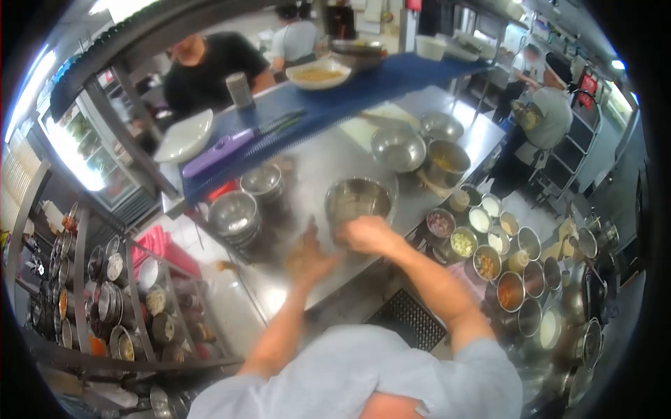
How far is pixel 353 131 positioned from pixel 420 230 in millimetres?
482

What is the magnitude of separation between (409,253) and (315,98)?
394mm

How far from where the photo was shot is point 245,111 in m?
0.465

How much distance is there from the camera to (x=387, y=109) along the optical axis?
1.022m

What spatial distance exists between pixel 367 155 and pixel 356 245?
0.551 meters

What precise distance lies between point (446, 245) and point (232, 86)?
86.4 centimetres

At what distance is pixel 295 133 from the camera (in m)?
0.426

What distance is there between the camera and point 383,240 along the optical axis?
381 millimetres

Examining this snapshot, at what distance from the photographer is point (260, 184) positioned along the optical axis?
776mm

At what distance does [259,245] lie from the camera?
2.563 feet

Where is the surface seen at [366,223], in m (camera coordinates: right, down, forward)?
(0.079, 0.023, 0.406)

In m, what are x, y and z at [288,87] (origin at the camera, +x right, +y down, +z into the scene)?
(-0.102, -0.340, 0.508)

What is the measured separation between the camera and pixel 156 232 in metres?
1.074

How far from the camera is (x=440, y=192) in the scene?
77.5 cm

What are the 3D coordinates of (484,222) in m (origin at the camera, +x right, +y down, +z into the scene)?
(0.639, 0.044, 0.689)

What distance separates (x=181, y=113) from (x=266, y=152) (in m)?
0.593

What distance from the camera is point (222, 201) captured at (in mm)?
632
